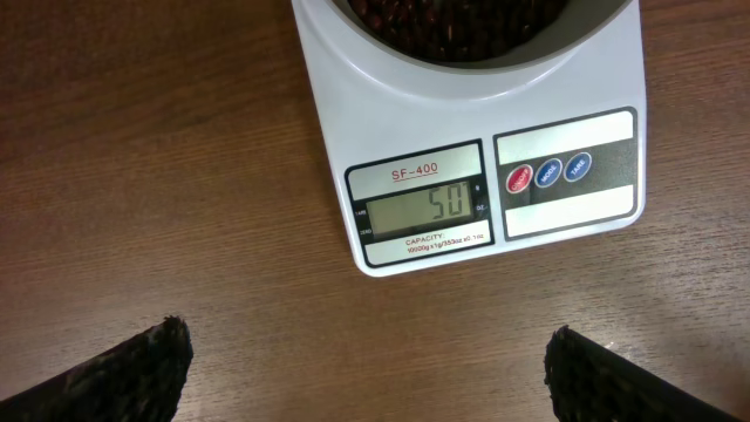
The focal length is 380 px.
the red button seen at x=522, y=175 forward distance from tips along the gripper's axis: 4.2 inches
fingers to the white scale seen at x=488, y=157 forward along the gripper's pointing direction: 4.2 inches
the red button seen at x=522, y=175 vertical misalignment, end effector frame: up 0.2 inches
the red button seen at x=522, y=175 lateral side vs the fingertips: right
